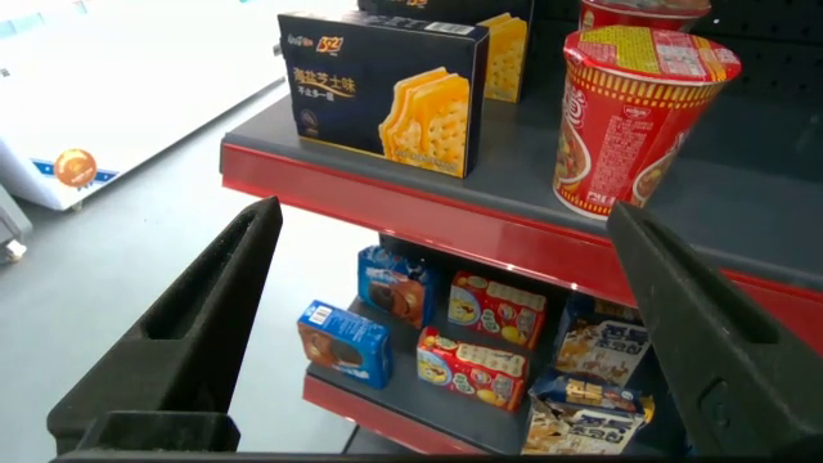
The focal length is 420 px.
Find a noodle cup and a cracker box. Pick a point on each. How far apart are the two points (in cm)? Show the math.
Noodle cup: pixel (647, 76), depth ~ 20.1 cm
Cracker box: pixel (387, 72), depth ~ 26.9 cm
Difference across the image ~ 13.2 cm
Depth difference = 26.9 - 20.1 = 6.8 cm
Distance = sqrt(difference across the image**2 + depth difference**2) = sqrt(13.2**2 + 6.8**2) = 14.8 cm
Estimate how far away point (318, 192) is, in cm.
32.5
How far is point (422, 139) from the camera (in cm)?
29.0
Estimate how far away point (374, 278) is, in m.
0.651
